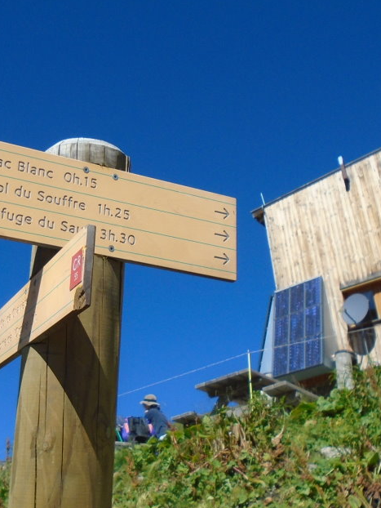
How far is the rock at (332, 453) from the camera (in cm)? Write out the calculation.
Edge pixels: (318, 451), (348, 451)
Physical span ~ 24.5 cm
Span in pixels = 348 - 318 = 30 px
Focal length ~ 660 px
Distance from the camera = focal length * physical span / span in pixels = 660 * 24.5 / 30 = 539.0 cm
